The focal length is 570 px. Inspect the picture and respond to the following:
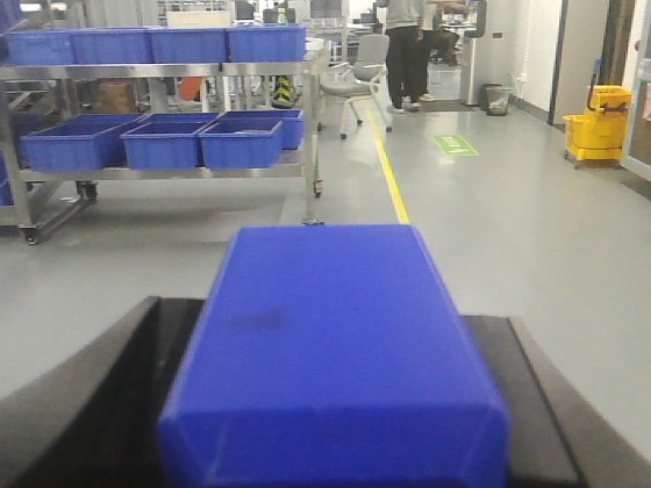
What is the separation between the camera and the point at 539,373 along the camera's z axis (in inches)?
3.51

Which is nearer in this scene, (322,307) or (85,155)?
(322,307)

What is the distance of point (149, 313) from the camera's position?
98 millimetres

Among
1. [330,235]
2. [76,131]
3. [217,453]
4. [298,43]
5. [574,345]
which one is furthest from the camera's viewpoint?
[76,131]

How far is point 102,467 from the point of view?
0.251 feet

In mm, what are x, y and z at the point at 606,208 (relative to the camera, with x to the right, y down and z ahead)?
(1509, -193, 3134)

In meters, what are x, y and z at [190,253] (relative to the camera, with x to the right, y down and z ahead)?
(-0.652, 0.047, 2.762)

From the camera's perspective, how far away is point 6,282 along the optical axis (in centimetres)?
255.7

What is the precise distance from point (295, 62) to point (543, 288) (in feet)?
4.65

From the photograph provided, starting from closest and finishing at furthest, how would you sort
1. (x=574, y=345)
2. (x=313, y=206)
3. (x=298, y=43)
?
(x=574, y=345) → (x=298, y=43) → (x=313, y=206)

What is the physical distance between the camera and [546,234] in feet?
9.33

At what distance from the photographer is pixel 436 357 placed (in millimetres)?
76

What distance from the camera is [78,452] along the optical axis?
0.237ft

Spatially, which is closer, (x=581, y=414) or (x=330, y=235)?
(x=581, y=414)

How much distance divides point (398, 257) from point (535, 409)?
33 mm

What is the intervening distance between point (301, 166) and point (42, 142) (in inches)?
46.15

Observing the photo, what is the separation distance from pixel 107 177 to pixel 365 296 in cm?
275.4

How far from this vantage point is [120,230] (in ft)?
10.10

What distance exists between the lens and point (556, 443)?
7.5cm

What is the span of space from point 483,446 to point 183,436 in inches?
1.33

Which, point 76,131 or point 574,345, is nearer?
point 574,345

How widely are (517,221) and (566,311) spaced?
3.045ft

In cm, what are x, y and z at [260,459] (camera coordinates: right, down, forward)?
(-0.7, 2.4, 6.6)
